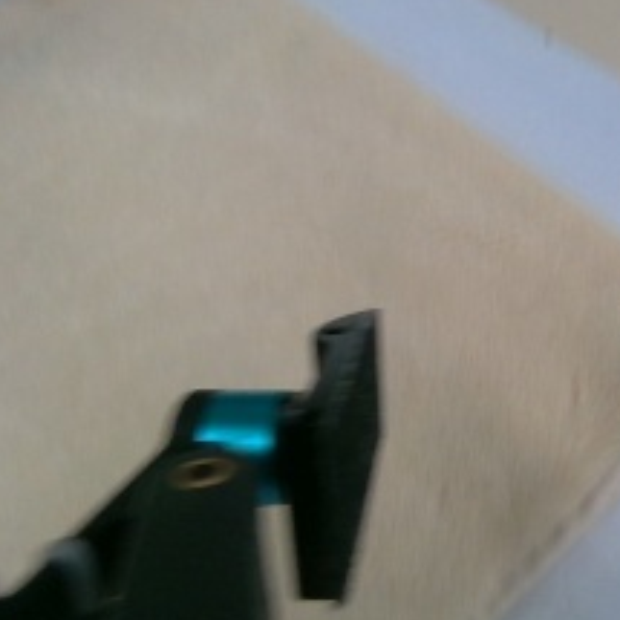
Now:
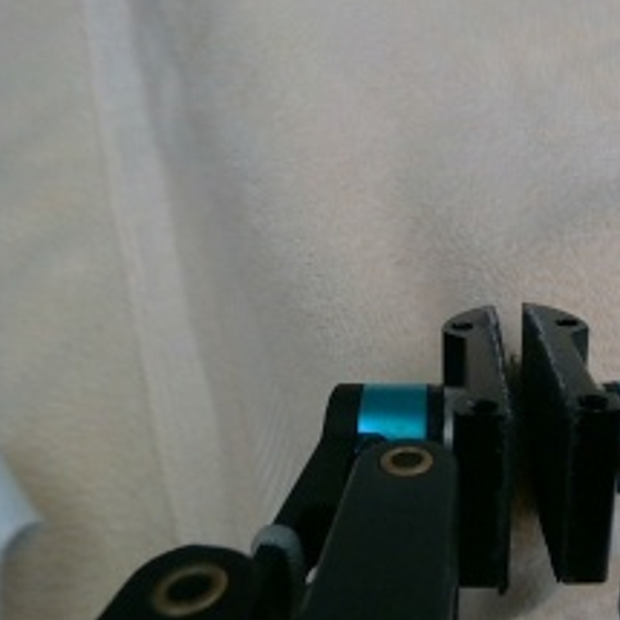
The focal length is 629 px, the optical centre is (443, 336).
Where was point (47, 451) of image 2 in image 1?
out of view
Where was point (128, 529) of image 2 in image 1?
out of view
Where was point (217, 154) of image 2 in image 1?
out of view
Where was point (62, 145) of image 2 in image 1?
out of view
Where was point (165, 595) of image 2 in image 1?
on the gripper
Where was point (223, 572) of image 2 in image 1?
on the gripper
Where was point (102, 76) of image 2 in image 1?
out of view
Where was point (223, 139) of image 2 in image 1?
out of view
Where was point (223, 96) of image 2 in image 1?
out of view
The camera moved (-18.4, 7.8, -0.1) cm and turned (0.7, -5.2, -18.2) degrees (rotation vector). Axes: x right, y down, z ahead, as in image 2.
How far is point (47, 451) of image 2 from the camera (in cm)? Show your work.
Match in image 1: out of view, so can't triangulate
Depth by eye ≈ 15.1 cm
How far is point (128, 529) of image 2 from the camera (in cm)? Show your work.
Match in image 1: out of view, so can't triangulate
Depth by eye ≈ 14.1 cm
